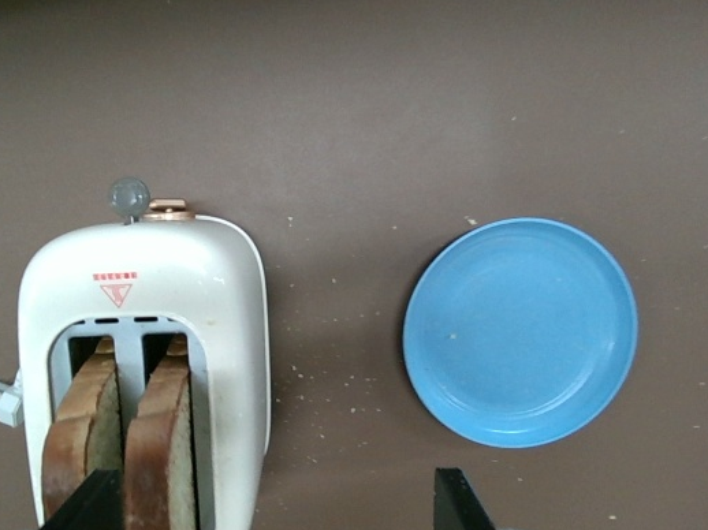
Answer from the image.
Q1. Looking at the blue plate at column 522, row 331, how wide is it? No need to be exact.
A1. 20 cm.

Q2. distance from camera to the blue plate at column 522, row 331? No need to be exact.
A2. 46 cm.

